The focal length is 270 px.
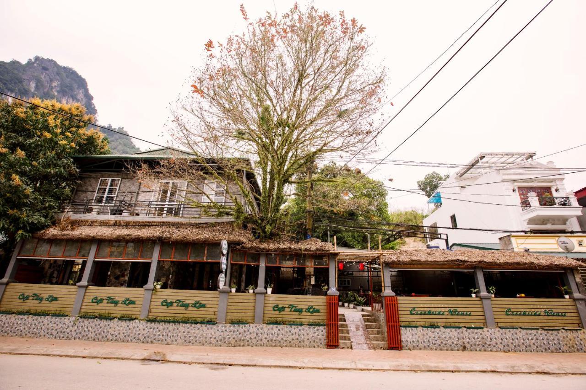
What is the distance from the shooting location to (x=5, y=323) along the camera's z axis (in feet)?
38.3

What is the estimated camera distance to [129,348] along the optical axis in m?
10.1

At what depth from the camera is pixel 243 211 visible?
13.4 m

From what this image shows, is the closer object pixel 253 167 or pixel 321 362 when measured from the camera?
pixel 321 362

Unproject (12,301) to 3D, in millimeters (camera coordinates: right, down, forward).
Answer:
(-12498, 4767, 12102)

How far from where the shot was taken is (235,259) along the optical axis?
1223 centimetres

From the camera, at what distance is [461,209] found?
80.5 ft

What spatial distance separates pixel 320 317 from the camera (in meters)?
11.5

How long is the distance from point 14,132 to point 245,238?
13288mm

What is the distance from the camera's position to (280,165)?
12664 mm

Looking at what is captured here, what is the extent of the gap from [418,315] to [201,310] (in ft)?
29.9

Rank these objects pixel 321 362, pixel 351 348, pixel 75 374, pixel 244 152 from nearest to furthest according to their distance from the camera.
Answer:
1. pixel 75 374
2. pixel 321 362
3. pixel 351 348
4. pixel 244 152

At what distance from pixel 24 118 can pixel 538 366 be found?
2412 centimetres

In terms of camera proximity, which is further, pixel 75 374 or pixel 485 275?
pixel 485 275

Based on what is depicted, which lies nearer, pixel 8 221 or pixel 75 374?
pixel 75 374

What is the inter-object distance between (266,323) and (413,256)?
22.6ft

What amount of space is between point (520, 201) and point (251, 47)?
21350 millimetres

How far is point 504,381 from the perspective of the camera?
755 cm

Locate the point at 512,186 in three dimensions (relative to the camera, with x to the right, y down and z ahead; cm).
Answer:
(1629, -65, 2022)

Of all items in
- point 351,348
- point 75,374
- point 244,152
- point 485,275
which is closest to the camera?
point 75,374

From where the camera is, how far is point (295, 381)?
6941 millimetres

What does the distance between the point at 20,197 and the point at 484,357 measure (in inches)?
808

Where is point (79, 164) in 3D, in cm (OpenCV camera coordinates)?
(-1266, -179, 1616)
